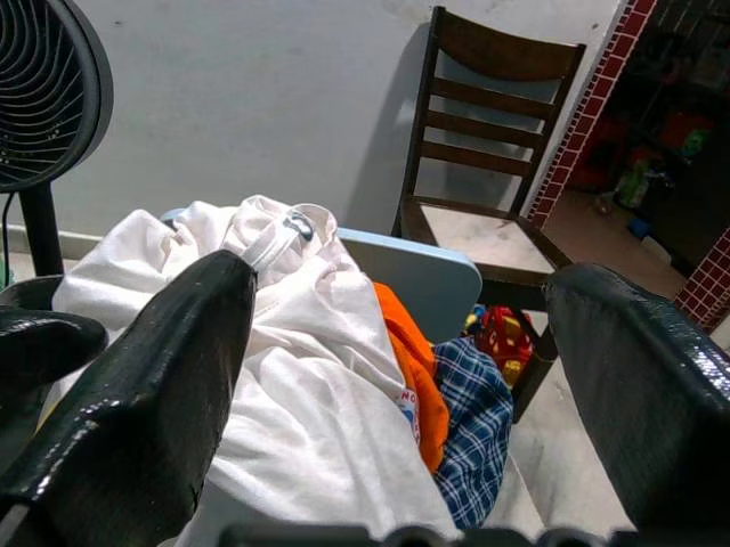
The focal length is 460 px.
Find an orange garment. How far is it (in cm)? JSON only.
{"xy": [412, 348], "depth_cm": 39.1}
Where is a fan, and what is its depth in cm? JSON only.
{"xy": [57, 99], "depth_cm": 51.5}
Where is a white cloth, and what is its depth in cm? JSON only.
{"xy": [317, 447], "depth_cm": 22.5}
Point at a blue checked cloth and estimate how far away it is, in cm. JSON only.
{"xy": [475, 392], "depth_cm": 38.3}
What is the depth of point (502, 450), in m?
0.378
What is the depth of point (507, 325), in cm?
121.5
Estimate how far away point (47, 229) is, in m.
0.681
